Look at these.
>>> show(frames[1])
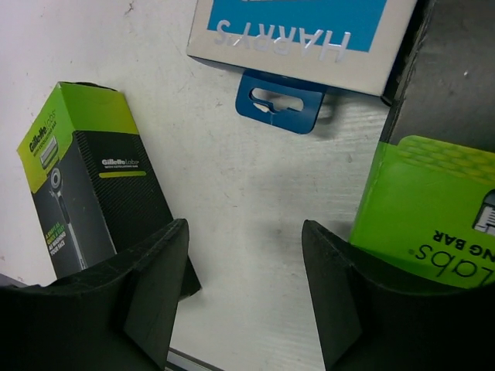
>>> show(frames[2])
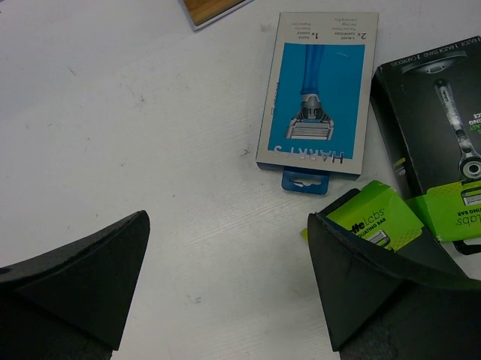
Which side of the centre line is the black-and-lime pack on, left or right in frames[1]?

Left

